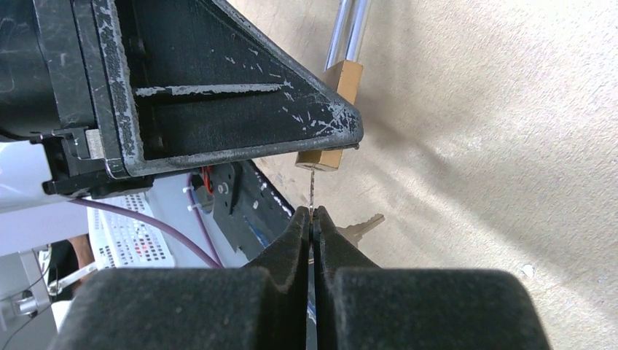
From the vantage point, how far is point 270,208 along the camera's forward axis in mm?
305

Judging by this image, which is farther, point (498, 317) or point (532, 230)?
point (532, 230)

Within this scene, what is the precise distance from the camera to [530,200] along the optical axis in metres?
0.133

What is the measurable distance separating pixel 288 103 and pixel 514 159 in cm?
9.9

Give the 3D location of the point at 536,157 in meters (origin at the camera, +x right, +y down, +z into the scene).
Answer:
(0.090, -0.009, 0.128)

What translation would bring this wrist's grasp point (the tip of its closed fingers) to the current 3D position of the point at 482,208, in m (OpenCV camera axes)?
(0.081, -0.002, 0.000)

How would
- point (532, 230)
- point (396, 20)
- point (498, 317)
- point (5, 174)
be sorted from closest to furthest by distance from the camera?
point (498, 317) < point (532, 230) < point (396, 20) < point (5, 174)

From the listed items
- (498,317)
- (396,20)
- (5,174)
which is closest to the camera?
(498,317)

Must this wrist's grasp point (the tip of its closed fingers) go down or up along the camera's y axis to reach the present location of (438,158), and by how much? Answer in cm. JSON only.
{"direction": "up", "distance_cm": 2.6}

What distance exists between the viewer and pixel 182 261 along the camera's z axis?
2.012ft

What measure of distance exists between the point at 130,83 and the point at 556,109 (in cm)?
14.8

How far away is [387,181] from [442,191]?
3.5 cm

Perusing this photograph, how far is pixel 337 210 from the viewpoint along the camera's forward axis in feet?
0.765

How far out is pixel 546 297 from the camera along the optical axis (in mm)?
137

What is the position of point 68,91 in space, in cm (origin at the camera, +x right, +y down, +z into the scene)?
(-7.7, -2.8, 9.8)

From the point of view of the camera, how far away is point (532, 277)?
139 millimetres

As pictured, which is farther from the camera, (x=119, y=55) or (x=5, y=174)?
(x=5, y=174)

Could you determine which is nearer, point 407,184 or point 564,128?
point 564,128

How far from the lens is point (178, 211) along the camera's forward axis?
56.0cm

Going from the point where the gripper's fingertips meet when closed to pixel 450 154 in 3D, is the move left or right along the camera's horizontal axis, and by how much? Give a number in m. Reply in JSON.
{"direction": "right", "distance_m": 0.068}

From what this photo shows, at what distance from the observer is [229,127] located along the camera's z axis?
109 millimetres

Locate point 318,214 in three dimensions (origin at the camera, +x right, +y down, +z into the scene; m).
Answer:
(0.001, 0.014, 0.132)

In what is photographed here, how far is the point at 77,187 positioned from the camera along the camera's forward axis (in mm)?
290

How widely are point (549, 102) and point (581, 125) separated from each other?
0.045 ft

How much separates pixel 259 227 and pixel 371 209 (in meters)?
0.160

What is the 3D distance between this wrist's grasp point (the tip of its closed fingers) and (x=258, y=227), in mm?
193

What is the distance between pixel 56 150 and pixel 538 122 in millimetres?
360
